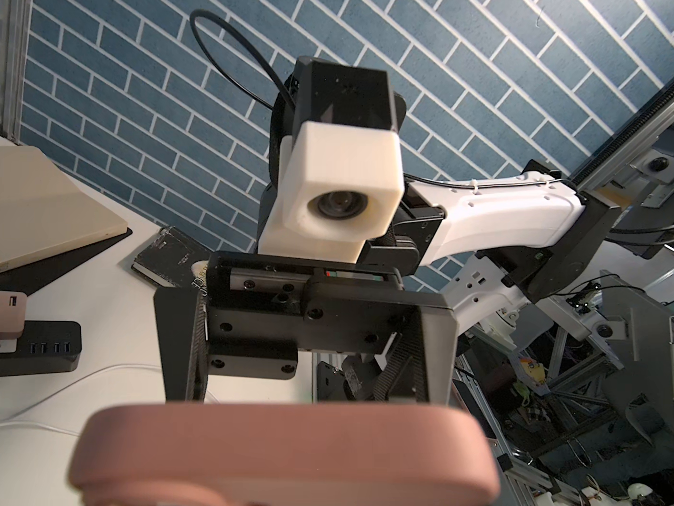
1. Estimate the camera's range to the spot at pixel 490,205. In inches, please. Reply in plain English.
I'd estimate 12.5 inches.
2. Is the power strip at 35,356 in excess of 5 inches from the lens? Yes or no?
Yes.
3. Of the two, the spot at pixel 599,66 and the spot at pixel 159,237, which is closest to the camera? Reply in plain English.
The spot at pixel 159,237 is nearer the lens.
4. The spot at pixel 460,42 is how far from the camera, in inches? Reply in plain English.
The camera is 23.2 inches from the spot at pixel 460,42.
